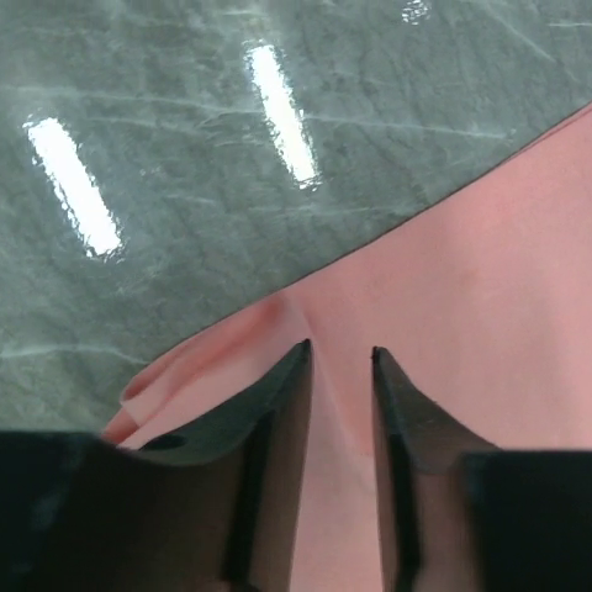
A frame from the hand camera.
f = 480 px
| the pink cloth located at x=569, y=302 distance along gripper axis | 3 in |
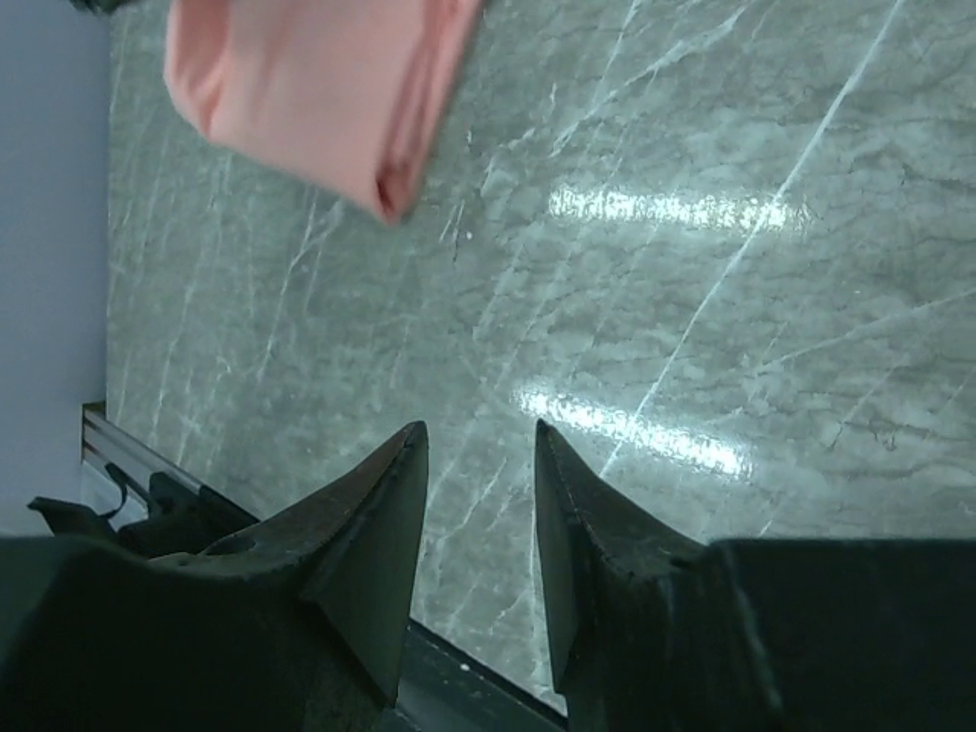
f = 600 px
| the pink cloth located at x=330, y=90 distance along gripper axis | 12 in |
